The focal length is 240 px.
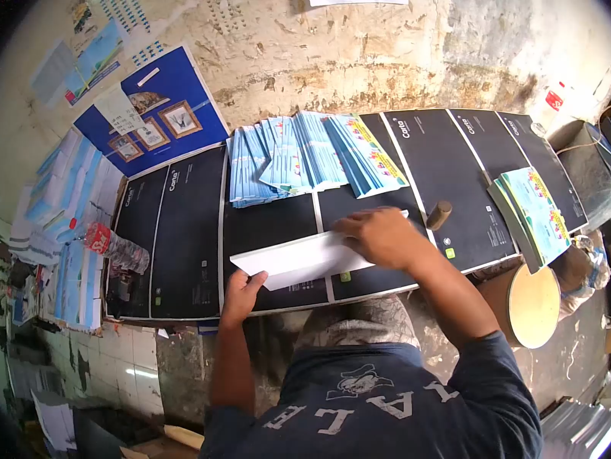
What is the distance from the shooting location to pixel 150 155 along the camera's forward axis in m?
0.797

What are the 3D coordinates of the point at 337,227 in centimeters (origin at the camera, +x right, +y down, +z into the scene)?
(4.8, -0.3, 35.4)

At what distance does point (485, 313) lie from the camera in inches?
9.99

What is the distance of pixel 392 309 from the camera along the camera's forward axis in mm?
542

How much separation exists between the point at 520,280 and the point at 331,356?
80.4cm

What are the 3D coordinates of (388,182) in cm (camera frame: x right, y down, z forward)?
(21.9, -12.5, 58.6)

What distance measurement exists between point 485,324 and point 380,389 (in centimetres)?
17.8

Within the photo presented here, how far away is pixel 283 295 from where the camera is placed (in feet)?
1.863

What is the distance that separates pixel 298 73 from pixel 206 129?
0.384m

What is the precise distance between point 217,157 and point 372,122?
0.568m

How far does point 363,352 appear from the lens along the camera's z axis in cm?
46.0

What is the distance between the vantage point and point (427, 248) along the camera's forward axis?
0.953 ft

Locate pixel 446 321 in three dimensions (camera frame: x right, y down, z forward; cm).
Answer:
(20.5, 13.6, 28.2)

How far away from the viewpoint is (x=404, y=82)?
643 mm

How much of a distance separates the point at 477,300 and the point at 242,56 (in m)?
0.783

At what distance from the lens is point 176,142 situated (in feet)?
2.543

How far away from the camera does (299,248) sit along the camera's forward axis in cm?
39.3

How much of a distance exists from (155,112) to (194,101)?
15.6cm
